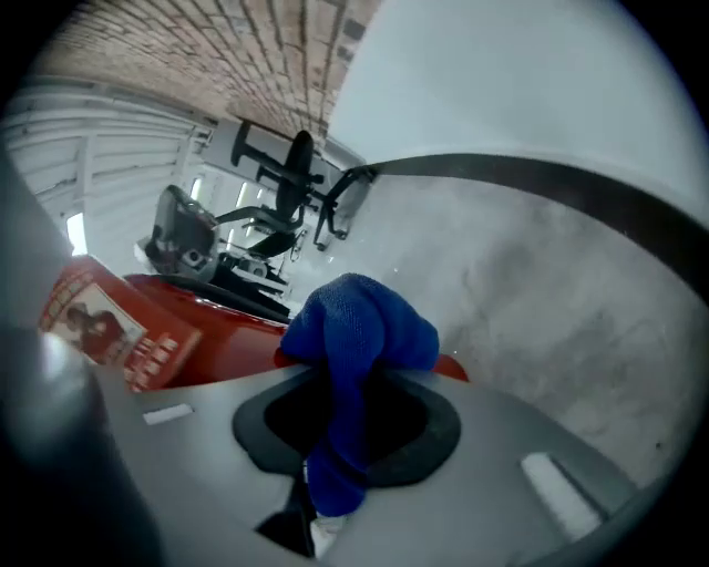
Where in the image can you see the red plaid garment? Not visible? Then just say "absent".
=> absent
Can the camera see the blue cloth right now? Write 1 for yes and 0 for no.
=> 1
